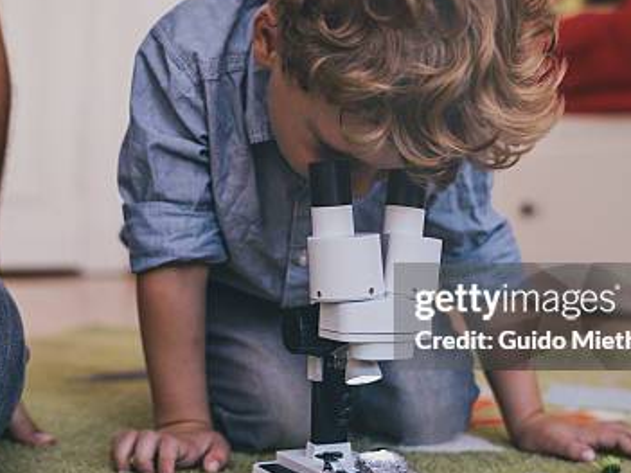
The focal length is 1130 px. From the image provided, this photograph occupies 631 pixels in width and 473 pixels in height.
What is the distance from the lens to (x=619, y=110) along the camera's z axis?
208 cm

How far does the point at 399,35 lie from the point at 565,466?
1.26ft

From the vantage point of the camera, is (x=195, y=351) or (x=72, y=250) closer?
(x=195, y=351)

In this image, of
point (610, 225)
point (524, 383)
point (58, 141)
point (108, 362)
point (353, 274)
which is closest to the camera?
point (353, 274)

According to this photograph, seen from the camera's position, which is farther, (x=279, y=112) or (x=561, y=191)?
(x=561, y=191)

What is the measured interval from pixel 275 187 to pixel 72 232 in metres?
1.84

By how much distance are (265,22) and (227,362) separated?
1.11ft

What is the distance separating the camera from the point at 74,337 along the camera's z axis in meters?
1.64

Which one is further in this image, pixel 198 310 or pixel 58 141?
pixel 58 141

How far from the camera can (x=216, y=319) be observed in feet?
3.41

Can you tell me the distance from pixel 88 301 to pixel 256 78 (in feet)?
4.52

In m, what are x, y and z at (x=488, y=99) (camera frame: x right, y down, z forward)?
(0.11, -0.09, 0.71)

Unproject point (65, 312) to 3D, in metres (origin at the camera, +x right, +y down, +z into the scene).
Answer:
(-0.44, 0.13, 1.97)

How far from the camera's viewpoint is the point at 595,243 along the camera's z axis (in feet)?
6.77

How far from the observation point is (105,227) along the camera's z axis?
2676 millimetres

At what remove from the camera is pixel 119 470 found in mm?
831

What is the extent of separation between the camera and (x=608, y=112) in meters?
2.10

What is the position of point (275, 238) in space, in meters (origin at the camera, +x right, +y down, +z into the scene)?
(-0.03, 0.00, 0.92)

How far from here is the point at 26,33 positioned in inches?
102

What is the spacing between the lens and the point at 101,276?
267 centimetres

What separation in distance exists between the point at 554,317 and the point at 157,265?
303mm

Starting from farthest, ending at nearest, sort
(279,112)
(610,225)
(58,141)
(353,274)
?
(58,141) → (610,225) → (279,112) → (353,274)
